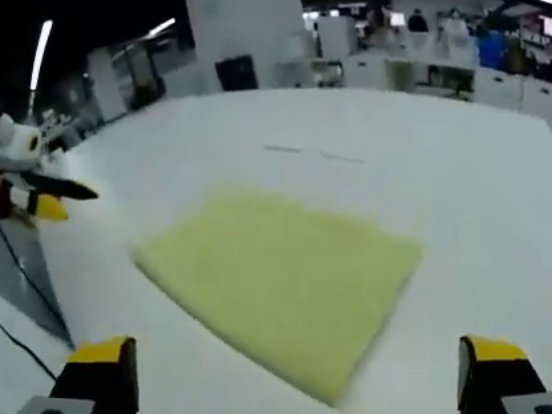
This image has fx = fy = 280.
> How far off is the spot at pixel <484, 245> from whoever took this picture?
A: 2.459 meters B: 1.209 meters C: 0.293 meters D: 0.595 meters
C: 0.293 meters
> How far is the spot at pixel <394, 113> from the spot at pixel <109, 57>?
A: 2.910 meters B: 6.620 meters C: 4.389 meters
B: 6.620 meters
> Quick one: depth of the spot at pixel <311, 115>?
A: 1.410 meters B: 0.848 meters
B: 0.848 meters
